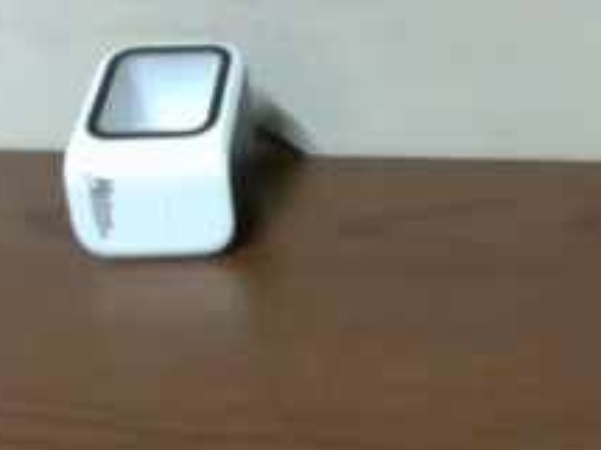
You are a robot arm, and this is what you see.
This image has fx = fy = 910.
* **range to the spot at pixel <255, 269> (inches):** 20
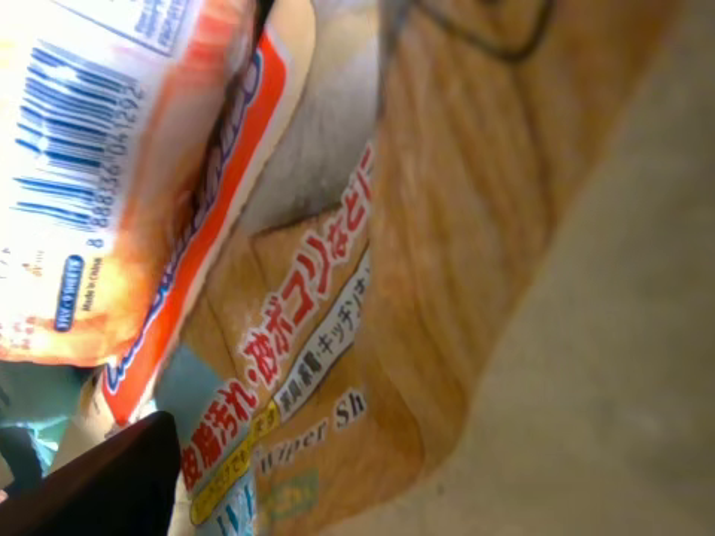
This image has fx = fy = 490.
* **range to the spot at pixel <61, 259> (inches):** 3
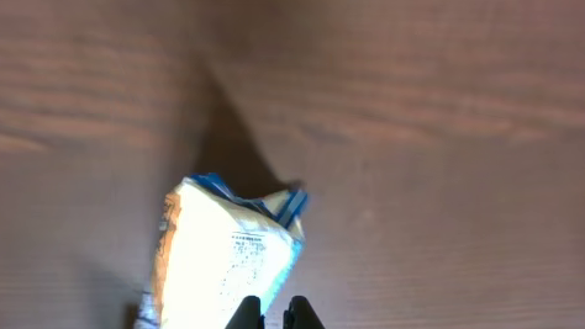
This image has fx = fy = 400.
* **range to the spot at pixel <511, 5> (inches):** 12
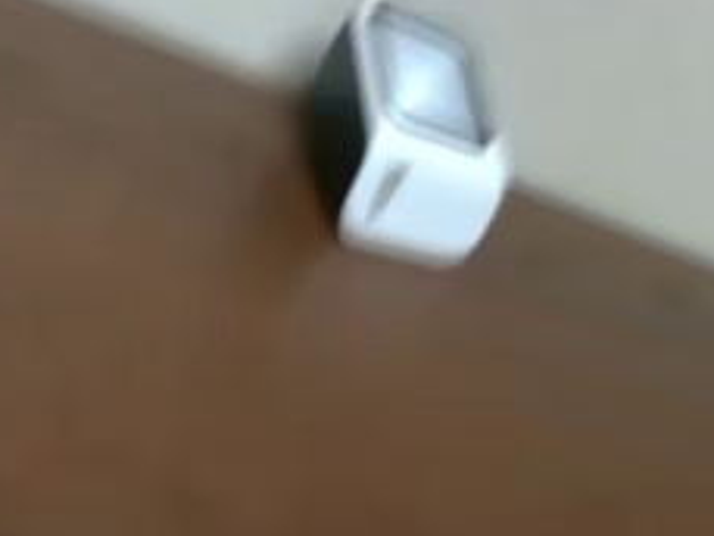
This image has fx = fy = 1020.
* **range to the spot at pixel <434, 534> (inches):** 15
